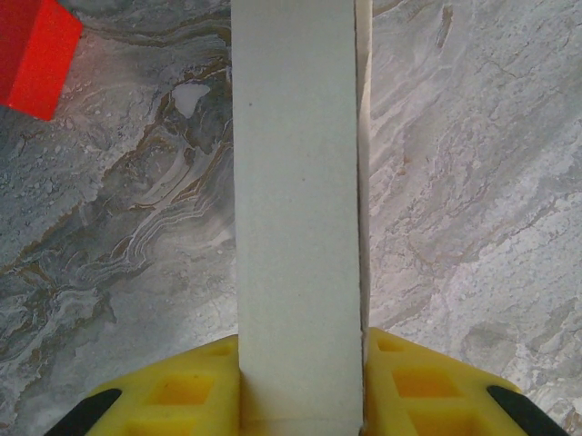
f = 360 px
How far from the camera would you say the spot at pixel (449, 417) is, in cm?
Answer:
Approximately 5.7 cm.
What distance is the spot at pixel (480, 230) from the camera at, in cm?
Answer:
Its depth is about 19.5 cm.
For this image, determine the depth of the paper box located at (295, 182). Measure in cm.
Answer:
That's 6.7 cm.
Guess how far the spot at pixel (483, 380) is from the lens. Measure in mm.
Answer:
The camera is 64 mm from the spot at pixel (483, 380).
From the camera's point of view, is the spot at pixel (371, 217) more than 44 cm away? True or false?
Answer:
False
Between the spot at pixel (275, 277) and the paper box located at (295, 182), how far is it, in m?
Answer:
Just about 0.018 m.
